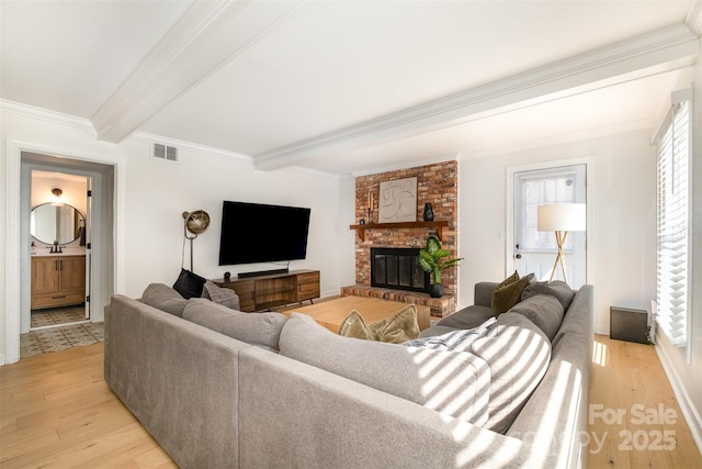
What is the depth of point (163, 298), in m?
2.179
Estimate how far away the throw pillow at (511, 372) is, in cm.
103.1
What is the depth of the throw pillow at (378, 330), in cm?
158.0
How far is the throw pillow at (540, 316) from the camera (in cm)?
175.9
